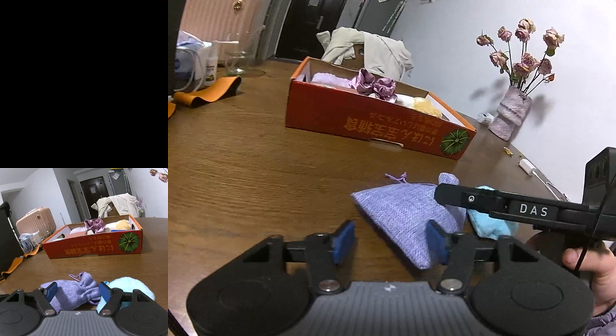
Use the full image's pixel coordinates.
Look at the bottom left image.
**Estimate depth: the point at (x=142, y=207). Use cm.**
About 161.8 cm from the camera.

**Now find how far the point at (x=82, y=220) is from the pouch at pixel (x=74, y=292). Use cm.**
Around 399.9 cm.

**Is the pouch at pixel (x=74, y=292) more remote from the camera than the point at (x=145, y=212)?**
nope

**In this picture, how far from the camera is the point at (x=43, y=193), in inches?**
Around 98.3 in.

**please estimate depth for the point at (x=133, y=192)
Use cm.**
It's about 196.1 cm away.

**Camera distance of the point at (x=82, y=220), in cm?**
Roughly 388.9 cm.

